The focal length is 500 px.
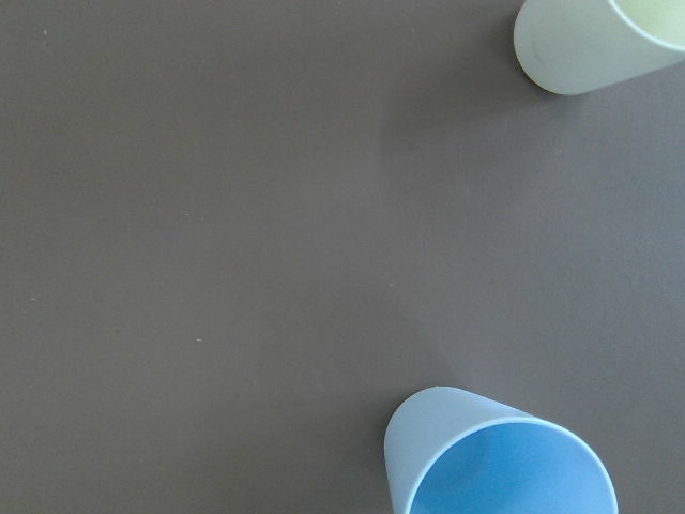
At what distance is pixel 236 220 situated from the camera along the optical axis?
23.7 cm

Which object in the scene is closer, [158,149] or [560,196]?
[158,149]

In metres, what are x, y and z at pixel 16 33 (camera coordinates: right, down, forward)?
(-0.150, -0.104, 0.226)

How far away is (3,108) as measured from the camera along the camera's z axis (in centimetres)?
22.6

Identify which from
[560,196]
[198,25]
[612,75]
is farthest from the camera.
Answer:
[560,196]

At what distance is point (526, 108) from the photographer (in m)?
0.254

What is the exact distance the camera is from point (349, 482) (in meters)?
0.243

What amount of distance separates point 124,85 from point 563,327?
0.805 feet

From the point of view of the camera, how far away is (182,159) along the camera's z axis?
0.234m

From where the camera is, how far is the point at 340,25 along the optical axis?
243 millimetres

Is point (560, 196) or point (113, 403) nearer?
point (113, 403)

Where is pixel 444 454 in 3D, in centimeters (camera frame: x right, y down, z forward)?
(5.0, 9.6, 24.6)

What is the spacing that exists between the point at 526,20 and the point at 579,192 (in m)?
0.089

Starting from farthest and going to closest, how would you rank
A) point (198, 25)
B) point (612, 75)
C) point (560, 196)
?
point (560, 196) > point (198, 25) > point (612, 75)

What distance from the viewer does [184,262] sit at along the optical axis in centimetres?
23.4

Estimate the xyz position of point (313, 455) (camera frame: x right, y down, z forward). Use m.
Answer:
(-0.014, 0.095, 0.241)

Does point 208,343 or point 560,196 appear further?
point 560,196

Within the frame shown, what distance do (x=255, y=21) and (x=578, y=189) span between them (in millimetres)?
182

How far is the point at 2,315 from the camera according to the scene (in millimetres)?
225

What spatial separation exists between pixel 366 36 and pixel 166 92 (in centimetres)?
10.0

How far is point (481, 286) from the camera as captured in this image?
0.251 metres

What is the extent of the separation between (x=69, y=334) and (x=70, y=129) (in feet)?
0.311
